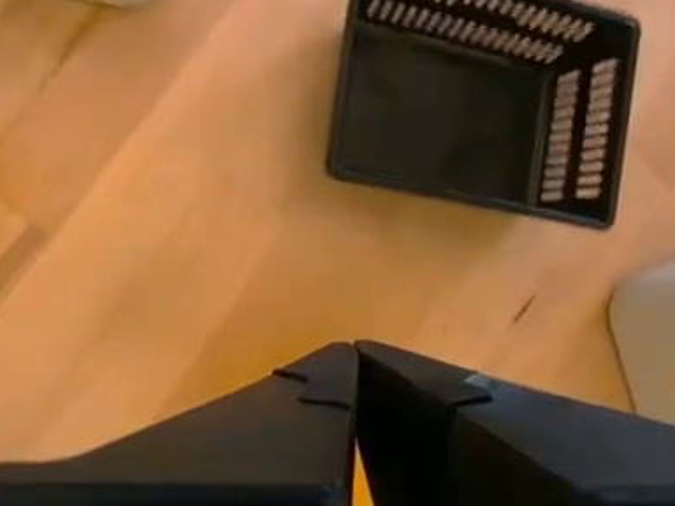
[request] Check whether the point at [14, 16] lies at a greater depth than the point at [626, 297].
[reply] No
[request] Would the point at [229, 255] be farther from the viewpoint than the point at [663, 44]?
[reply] No
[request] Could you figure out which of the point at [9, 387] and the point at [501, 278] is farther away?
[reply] The point at [501, 278]
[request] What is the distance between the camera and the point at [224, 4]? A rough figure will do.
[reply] About 0.32 m
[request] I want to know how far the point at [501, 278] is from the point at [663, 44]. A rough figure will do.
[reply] About 0.20 m
